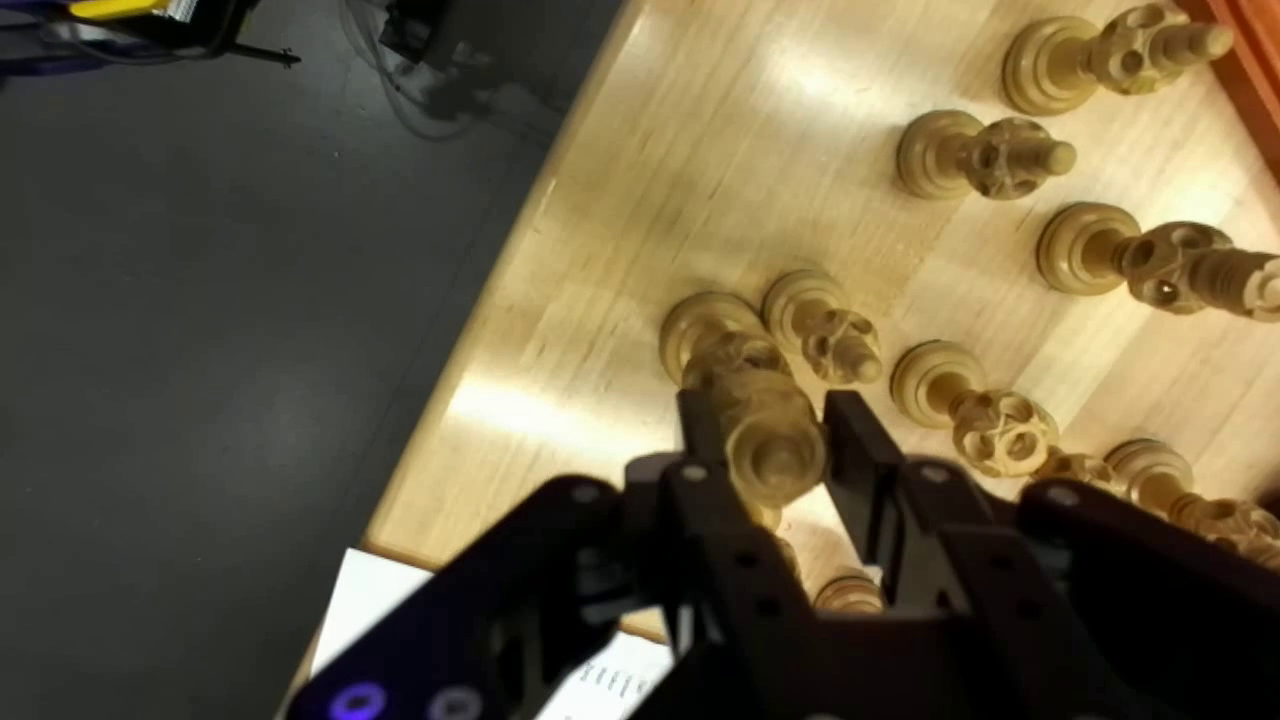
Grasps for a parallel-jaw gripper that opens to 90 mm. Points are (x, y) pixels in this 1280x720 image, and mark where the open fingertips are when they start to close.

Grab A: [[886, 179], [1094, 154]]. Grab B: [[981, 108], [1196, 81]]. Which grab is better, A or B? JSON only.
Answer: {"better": "A", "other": "blocked"}

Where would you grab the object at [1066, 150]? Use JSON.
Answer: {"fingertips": [[979, 69], [1005, 242]]}

